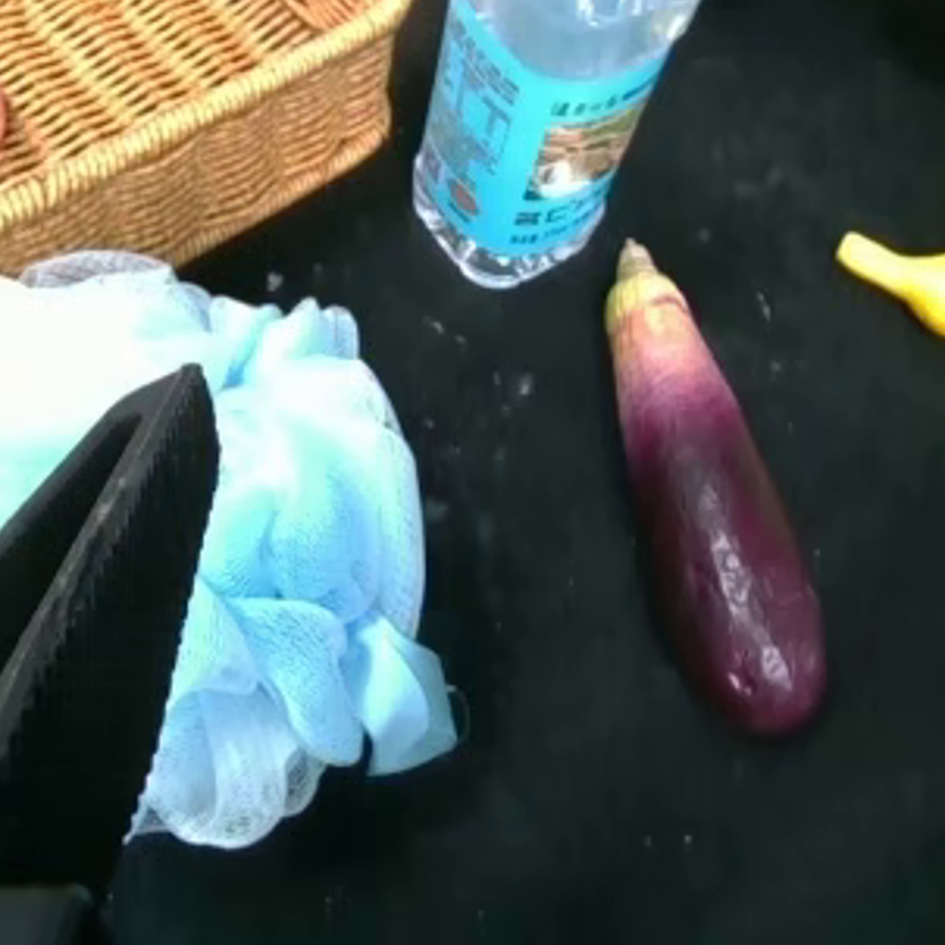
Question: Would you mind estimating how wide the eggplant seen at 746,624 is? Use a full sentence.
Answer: The eggplant seen at 746,624 is approximately 3.9 centimeters in width.

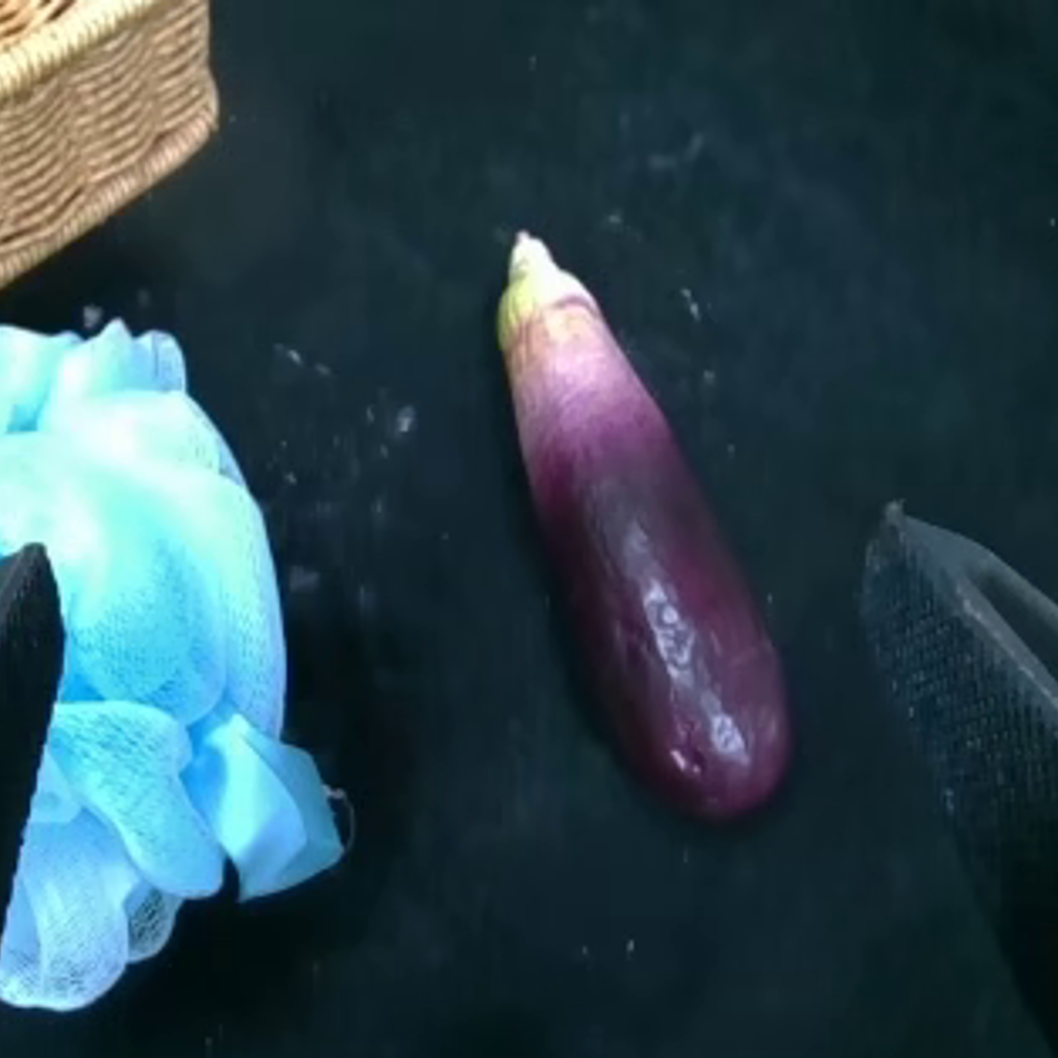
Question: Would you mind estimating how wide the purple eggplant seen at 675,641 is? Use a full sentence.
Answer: The purple eggplant seen at 675,641 is approximately 3.9 centimeters in width.

